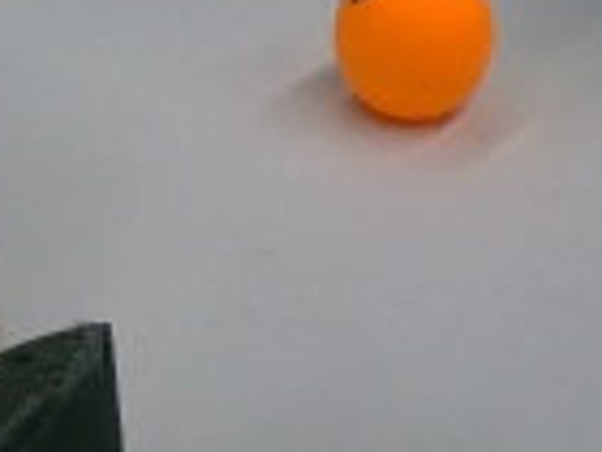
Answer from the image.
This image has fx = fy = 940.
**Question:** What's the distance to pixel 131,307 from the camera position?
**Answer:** about 189 millimeters

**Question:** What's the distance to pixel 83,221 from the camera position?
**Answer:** about 212 millimeters

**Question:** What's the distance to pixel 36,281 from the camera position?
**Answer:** about 195 millimeters

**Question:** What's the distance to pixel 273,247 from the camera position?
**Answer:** about 205 millimeters

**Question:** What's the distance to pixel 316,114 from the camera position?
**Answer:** about 251 millimeters

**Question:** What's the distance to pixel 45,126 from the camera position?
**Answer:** about 243 millimeters

